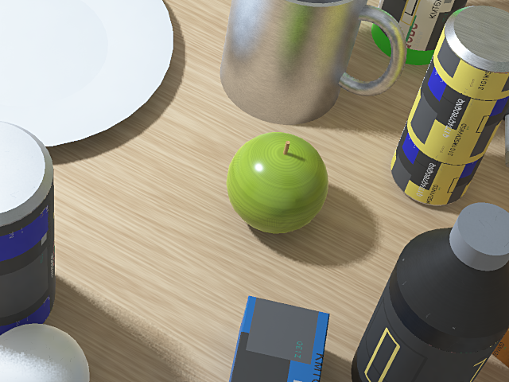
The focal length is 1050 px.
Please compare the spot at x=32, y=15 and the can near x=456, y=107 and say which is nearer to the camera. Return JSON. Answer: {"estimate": "can near x=456, y=107"}
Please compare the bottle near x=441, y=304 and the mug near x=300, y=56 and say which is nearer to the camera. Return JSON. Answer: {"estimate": "bottle"}
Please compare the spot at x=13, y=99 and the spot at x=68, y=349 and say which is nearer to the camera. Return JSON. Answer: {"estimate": "spot at x=68, y=349"}
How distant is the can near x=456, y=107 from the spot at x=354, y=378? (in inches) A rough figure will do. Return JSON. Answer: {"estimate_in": 7}
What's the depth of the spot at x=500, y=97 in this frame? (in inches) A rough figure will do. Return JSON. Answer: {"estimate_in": 24}
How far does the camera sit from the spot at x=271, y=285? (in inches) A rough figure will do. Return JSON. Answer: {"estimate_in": 25}
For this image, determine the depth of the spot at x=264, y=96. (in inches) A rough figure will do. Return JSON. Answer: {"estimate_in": 27}
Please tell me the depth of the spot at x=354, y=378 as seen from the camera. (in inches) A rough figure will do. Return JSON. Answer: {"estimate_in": 24}
